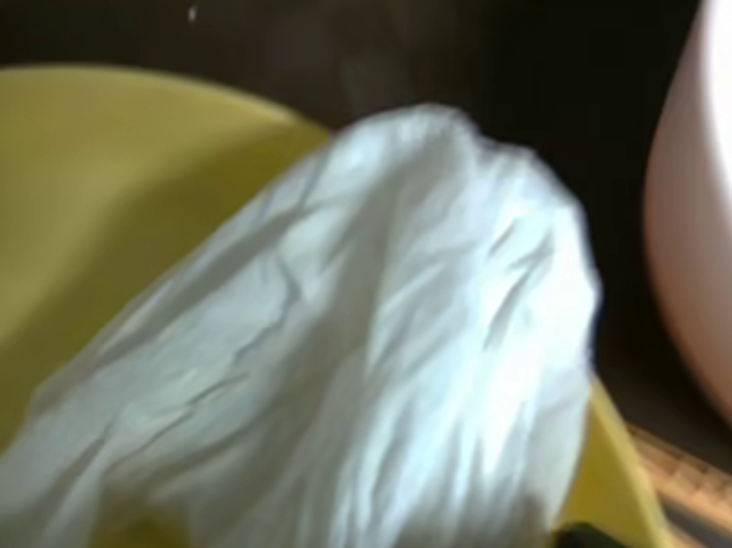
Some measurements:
A string stretched from pixel (707, 470) to pixel (621, 440) would measure 3cm.
The estimated distance from pixel (198, 156) to pixel (198, 347) is 4cm.
Measured from the camera, pixel (621, 440) is 11cm away.
Pixel (75, 523) has a depth from the camera of 9cm.
In terms of distance to the camera, between pixel (198, 156) and pixel (342, 430) the larger belongs to pixel (198, 156).
The distance separating pixel (75, 523) and pixel (447, 77) is roughly 10cm.
The camera is separated from pixel (707, 470) by 13cm.
